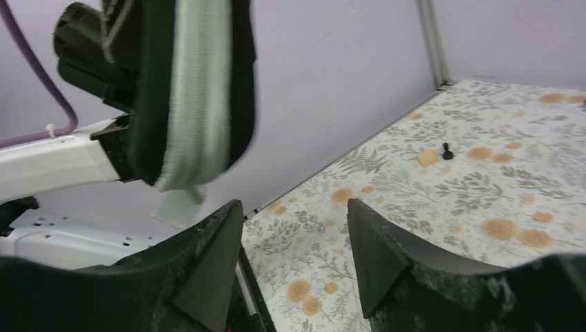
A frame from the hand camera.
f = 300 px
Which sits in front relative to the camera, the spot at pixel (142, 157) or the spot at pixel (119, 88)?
The spot at pixel (142, 157).
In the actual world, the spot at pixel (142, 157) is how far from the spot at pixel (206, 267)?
5.1 cm.
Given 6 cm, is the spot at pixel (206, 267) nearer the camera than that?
No.
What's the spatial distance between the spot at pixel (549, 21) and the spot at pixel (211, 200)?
79.5 cm.
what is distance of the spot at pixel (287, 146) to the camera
76.3 cm.
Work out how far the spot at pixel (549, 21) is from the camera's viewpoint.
56.0 cm.
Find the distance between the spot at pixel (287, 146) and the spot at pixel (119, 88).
50.5 cm.
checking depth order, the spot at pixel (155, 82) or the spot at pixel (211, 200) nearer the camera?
The spot at pixel (155, 82).
